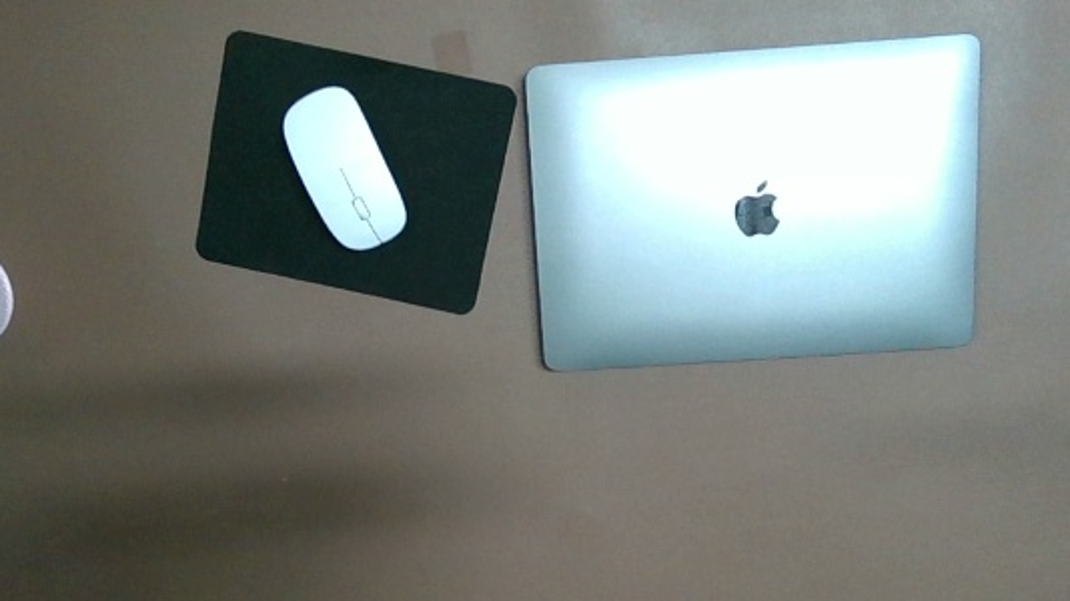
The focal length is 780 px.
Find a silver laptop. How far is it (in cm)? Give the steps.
Position in the image: (756, 205)
Endpoints: (536, 218), (974, 189)
Apparent span = sqrt((974 - 536)^2 + (218 - 189)^2) = 439 px
True span: about 29.7 cm
Depth = focal length * true span / apparent span = 780 * 29.7 / 439 = 52.8 cm
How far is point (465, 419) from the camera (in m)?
0.57
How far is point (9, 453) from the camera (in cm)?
59.2
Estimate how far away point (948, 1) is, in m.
0.51
